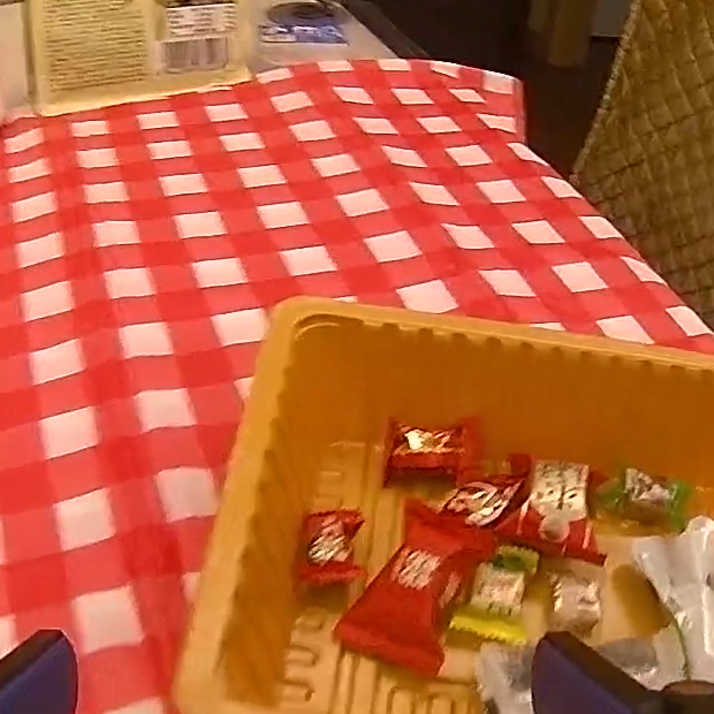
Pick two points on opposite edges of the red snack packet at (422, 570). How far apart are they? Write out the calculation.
Physical size ~ 6.5 cm
Endpoints: (382, 659), (447, 515)
Size in the image = sqrt((447 - 382)**2 + (659 - 515)**2) = 158 px
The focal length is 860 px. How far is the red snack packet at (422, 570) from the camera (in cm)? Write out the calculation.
Distance from the camera = focal length * physical size / size in the image = 860 * 6.5 / 158 = 35.4 cm
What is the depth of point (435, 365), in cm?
39.1
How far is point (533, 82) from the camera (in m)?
2.65
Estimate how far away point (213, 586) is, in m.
0.28
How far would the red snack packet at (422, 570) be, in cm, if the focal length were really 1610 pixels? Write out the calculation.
Distance from the camera = focal length * physical size / size in the image = 1610 * 6.5 / 158 = 66.2 cm
